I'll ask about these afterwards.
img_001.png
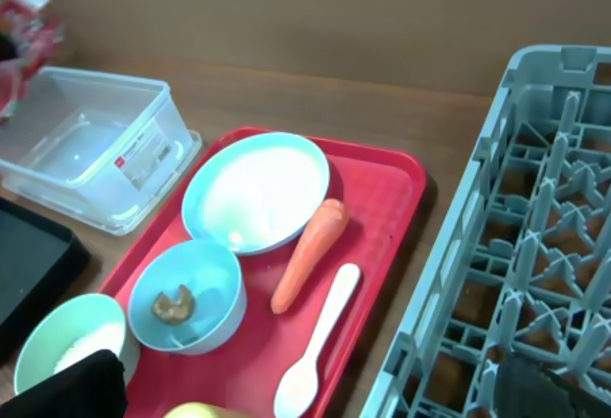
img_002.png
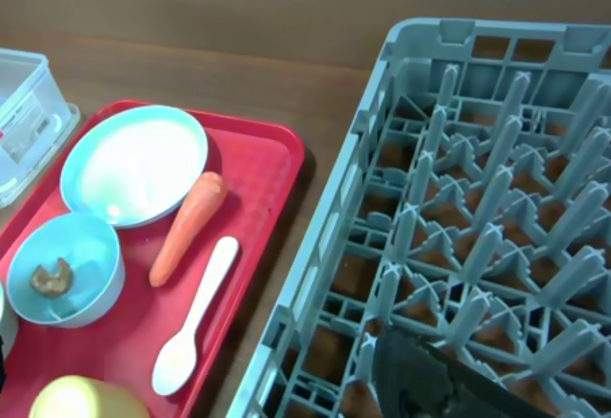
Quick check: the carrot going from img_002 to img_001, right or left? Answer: right
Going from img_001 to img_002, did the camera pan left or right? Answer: right
